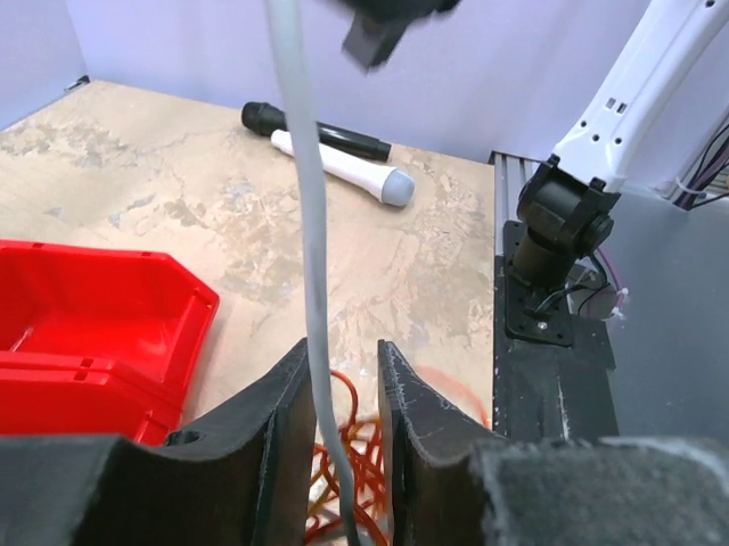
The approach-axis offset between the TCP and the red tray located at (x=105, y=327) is 161 millimetres.
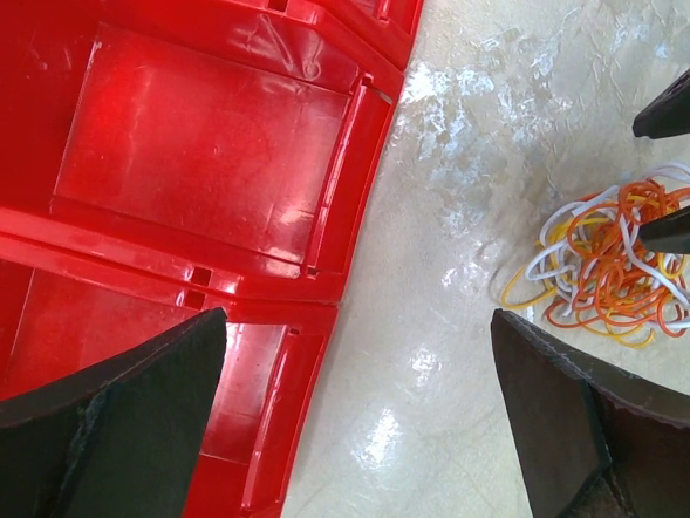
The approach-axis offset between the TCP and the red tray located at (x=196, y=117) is 140 millimetres.
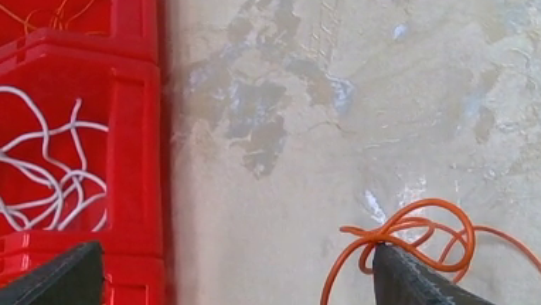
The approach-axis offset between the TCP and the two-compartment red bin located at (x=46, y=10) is 298 millimetres.
